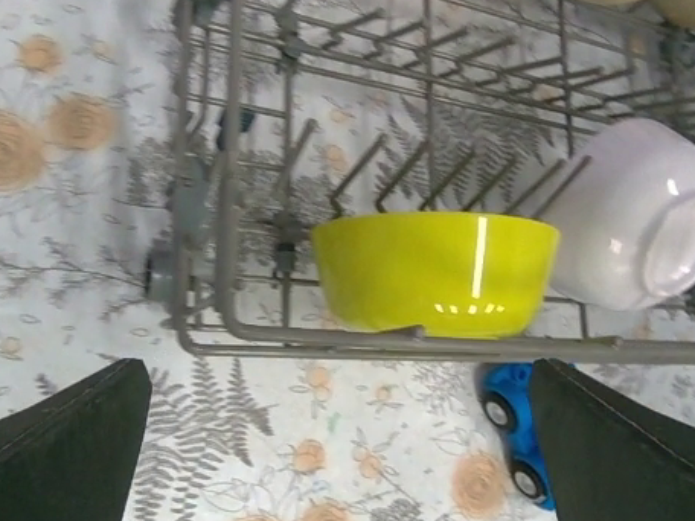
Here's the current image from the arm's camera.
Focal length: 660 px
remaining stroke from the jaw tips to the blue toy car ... 13.0 cm
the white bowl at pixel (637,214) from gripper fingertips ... 23.5 cm
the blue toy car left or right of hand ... right
